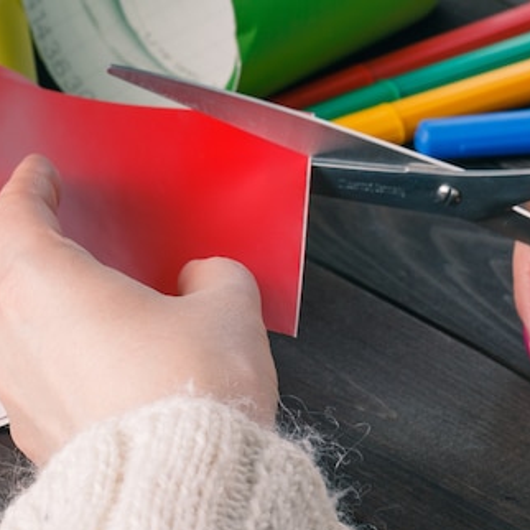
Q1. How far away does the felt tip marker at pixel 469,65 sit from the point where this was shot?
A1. 24.0 in

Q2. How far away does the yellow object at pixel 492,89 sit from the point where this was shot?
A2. 23.6 in

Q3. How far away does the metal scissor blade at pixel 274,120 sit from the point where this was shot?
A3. 20.5 in

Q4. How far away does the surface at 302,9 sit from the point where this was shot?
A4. 23.4 in

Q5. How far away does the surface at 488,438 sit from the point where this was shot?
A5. 20.3 in

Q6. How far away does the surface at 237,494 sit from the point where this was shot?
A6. 16.4 in

